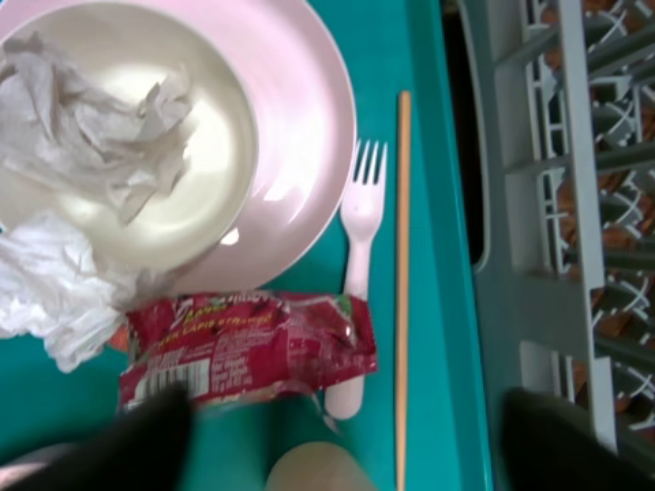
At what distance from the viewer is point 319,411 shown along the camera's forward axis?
262 millimetres

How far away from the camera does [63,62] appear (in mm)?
175

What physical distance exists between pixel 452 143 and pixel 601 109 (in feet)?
0.297

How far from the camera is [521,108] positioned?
0.675 feet

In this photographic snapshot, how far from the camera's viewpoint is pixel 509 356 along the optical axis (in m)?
0.236

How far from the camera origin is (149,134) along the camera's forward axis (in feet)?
0.619

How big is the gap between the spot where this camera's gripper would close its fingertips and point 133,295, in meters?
0.120

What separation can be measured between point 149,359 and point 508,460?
13.6 cm

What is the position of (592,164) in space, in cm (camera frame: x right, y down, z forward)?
(10.5, -3.2, 17.0)

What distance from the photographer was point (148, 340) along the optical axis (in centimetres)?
17.3

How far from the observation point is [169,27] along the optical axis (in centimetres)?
22.2

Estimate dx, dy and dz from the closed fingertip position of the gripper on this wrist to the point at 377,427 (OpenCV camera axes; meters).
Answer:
(0.027, 0.077, 0.172)

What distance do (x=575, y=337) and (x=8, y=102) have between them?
0.245 metres

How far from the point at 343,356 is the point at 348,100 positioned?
0.135 m

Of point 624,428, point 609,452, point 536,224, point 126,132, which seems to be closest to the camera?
point 609,452

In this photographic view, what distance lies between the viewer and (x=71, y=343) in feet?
0.607

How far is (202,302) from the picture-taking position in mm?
180

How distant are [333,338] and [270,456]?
9.3 cm

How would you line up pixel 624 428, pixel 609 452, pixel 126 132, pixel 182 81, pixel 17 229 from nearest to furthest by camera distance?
pixel 609 452, pixel 17 229, pixel 126 132, pixel 182 81, pixel 624 428

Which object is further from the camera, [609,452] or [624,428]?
[624,428]

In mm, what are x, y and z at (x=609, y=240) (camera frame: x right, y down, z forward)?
(175, -3, 266)

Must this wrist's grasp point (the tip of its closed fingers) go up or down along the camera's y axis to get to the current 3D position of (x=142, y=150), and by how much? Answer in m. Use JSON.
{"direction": "up", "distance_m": 0.075}

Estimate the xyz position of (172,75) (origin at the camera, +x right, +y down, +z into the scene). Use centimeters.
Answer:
(-8.0, -8.7, 23.1)

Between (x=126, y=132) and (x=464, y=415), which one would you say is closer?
(x=126, y=132)

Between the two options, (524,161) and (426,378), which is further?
(426,378)

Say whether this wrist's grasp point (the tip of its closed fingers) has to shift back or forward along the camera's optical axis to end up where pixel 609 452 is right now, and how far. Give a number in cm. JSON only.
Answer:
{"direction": "back", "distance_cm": 3.2}

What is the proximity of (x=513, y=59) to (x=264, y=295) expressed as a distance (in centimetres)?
16.0
